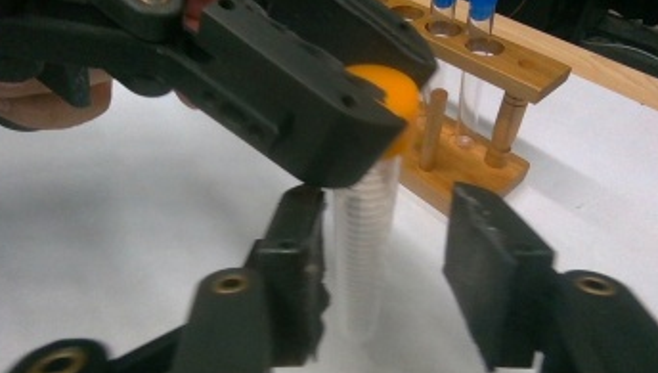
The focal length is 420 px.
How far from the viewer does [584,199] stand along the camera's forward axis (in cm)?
26.8

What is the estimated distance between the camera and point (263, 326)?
0.060 meters

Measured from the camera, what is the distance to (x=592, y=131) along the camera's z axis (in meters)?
0.317

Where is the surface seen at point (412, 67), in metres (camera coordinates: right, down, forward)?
(0.019, -0.027, 0.095)

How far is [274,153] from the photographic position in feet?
0.278

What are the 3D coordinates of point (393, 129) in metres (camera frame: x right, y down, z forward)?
(0.012, -0.011, 0.078)

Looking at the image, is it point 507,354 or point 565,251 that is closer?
point 507,354

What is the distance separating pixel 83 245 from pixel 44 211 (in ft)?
0.148

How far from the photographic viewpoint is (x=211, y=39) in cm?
7.3

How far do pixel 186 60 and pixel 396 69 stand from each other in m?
0.046

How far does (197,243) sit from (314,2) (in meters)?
0.188

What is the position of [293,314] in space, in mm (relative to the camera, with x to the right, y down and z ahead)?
(-6, 23, 76)

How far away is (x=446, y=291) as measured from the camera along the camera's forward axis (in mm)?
223

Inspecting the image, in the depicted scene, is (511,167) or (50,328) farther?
(511,167)

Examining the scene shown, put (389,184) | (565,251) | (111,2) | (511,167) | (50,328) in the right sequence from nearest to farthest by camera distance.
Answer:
1. (111,2)
2. (389,184)
3. (50,328)
4. (565,251)
5. (511,167)

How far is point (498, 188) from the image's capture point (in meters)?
0.256

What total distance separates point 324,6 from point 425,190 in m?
0.186

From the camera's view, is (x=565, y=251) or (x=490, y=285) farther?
(x=565, y=251)

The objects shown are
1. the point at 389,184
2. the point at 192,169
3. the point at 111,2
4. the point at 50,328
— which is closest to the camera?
the point at 111,2

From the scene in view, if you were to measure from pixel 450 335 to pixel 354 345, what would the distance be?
0.049 meters

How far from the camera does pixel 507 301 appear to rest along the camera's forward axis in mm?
71

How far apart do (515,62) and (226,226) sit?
19.3 centimetres

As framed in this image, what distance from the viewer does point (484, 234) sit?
0.257 ft
